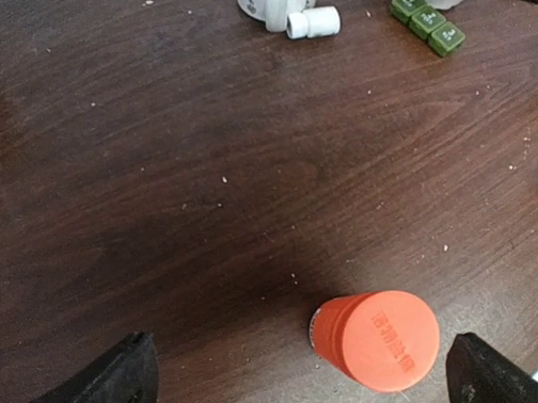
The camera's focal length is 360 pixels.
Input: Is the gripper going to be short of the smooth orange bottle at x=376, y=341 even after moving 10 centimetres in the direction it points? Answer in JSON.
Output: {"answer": false}
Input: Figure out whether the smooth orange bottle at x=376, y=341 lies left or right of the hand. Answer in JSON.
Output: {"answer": "right"}
